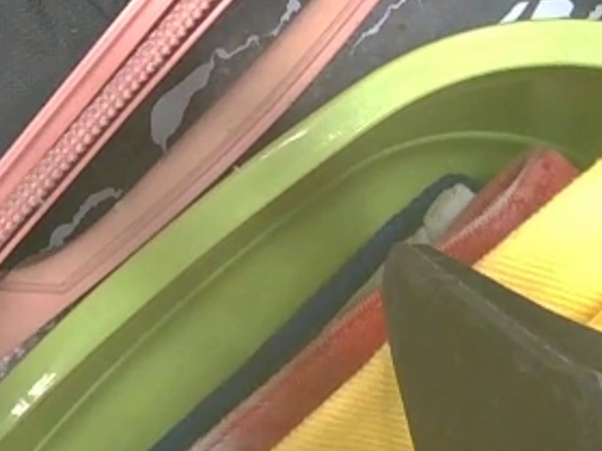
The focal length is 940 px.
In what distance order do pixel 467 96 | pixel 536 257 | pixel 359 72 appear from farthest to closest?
pixel 359 72 → pixel 467 96 → pixel 536 257

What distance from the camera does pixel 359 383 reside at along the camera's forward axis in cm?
16.0

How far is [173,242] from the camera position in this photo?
0.173 meters

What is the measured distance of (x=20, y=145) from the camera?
0.494ft

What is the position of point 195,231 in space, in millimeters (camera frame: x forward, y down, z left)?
(173, 1, 20)

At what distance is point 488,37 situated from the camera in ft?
0.585

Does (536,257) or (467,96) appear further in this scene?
(467,96)

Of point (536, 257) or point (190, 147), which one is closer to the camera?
point (536, 257)

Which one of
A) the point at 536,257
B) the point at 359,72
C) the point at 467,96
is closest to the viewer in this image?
the point at 536,257

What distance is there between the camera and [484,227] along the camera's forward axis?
0.625 ft

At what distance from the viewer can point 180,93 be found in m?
0.237

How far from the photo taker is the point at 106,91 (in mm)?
155

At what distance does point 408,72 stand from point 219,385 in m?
0.113

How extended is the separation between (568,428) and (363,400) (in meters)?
0.068

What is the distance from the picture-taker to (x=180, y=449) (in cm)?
24.9

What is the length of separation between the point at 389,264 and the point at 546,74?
0.057 meters

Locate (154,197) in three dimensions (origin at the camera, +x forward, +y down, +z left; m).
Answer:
(0.195, -0.006, 0.031)

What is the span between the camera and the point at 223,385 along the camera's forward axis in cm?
25.3

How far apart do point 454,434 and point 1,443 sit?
0.092m

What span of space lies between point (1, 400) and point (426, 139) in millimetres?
120

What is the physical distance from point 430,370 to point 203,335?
12.5cm

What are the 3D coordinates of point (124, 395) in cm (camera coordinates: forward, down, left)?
(25.2, 4.6, 4.8)
